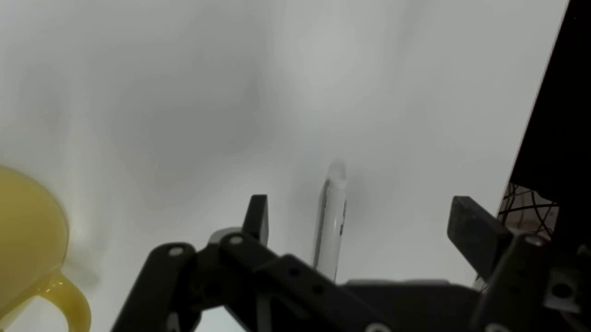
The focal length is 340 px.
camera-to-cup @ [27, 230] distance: 179 mm
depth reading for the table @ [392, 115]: 239 mm
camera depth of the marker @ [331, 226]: 236 mm
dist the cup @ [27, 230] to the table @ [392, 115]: 229 mm
